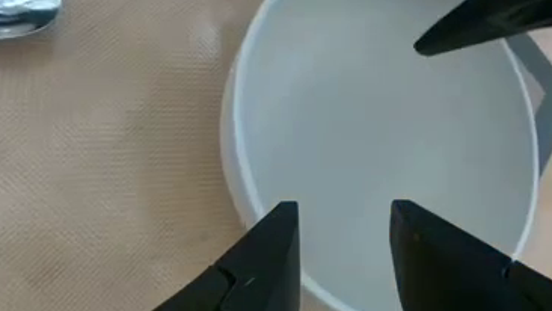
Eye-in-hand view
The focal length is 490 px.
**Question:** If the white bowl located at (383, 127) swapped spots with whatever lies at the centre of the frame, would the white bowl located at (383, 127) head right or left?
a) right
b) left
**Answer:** b)

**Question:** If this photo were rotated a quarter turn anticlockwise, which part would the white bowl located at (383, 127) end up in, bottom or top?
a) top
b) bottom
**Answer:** a)

